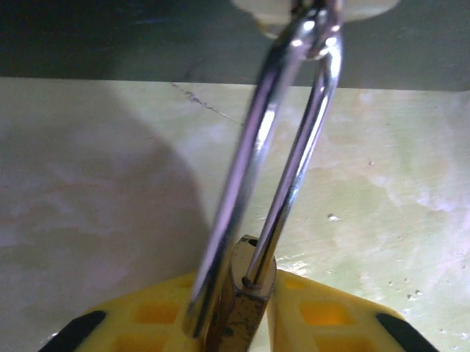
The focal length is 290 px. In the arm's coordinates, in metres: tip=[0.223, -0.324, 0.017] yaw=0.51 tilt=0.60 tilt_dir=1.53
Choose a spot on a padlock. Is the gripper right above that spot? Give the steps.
Padlock: at (241, 297)
Where the gripper would land: (238, 265)
Error right in the picture ≈ -0.008 m
Error up in the picture ≈ 0.001 m
Picture right, in the arm's axes = (cos(yaw), sin(yaw)) = (cos(0.51), sin(0.51)) = (0.873, 0.488)
Picture up, in the arm's axes = (-sin(yaw), cos(yaw)) = (-0.488, 0.873)
Move = error right * picture right + error up * picture up = -0.008 * (0.873, 0.488) + 0.001 * (-0.488, 0.873) = (-0.007, -0.003) m
New position = tip + move = (0.223, -0.324) + (-0.007, -0.003) = (0.216, -0.327) m
Length of the move = sqrt((-0.007)^2 + (-0.003)^2) = 0.008 m
Lined up (within 0.02 m)? 0.008 < 0.02, so yes
